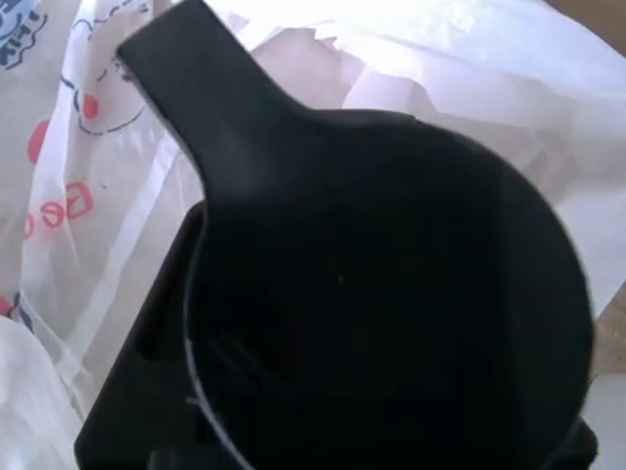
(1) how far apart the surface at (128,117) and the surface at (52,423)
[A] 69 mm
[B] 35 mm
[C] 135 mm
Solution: C
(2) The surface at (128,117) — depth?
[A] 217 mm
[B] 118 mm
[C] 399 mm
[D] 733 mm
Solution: A
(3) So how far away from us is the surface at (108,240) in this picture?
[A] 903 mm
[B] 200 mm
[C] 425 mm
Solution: B
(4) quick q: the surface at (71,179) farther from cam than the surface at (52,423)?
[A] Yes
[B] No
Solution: A
